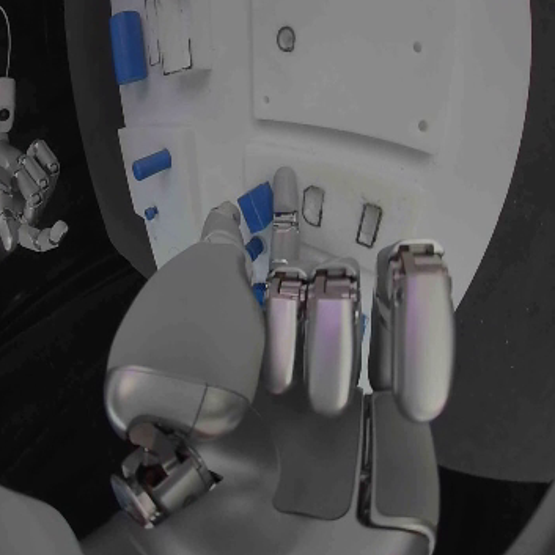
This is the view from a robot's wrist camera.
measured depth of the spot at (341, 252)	0.143 m
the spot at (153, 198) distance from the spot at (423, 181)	0.262 m
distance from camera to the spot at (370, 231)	0.125 m
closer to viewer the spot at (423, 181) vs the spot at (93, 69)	the spot at (423, 181)
